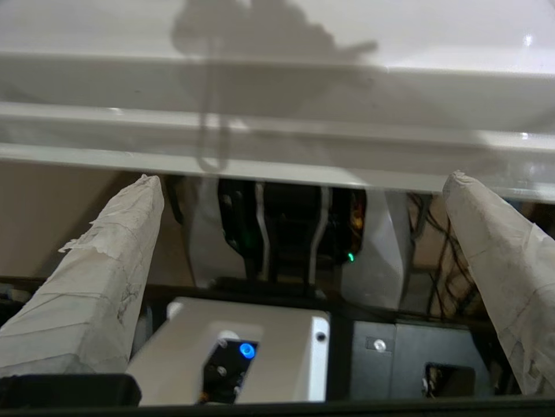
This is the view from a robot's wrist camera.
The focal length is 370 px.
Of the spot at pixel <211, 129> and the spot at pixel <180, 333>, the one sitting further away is the spot at pixel <180, 333>.
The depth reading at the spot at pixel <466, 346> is 459 mm.
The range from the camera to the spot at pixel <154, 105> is 411 mm.
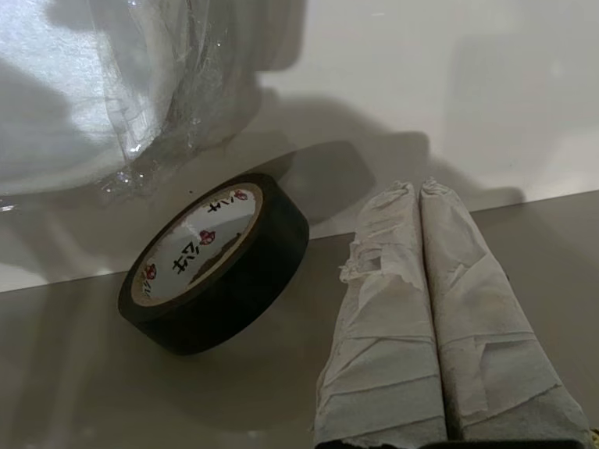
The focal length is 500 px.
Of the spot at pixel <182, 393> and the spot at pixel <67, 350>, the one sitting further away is the spot at pixel <67, 350>.
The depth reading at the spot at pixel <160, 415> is 172 mm.
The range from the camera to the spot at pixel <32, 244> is 234 mm.
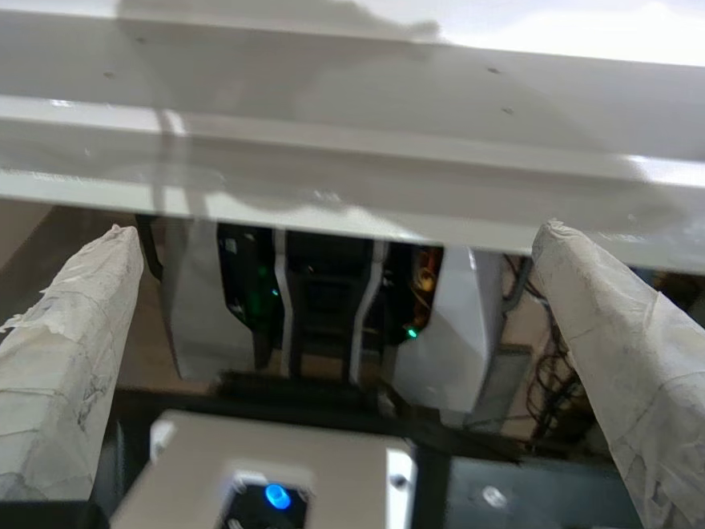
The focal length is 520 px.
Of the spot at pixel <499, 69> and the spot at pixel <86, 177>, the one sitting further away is the spot at pixel <499, 69>.
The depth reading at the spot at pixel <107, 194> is 257 mm.
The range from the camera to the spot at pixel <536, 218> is 264 mm.
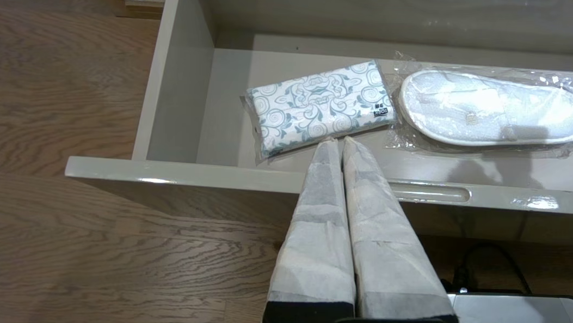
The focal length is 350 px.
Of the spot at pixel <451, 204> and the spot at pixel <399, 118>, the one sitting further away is the spot at pixel <399, 118>.
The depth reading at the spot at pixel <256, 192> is 317 mm.
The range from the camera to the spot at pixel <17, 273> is 936 mm.
